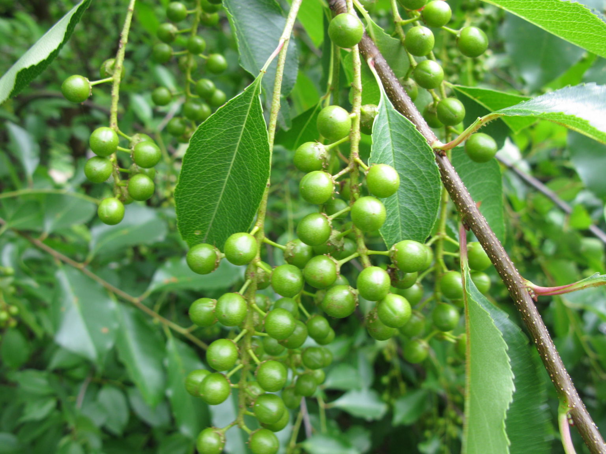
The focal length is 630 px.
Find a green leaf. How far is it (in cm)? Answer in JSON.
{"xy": [412, 175], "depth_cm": 14.9}
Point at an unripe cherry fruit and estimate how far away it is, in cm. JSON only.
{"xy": [334, 123], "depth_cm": 14.1}
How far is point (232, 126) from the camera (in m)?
0.153
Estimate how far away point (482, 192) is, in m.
0.183
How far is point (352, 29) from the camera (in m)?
0.147
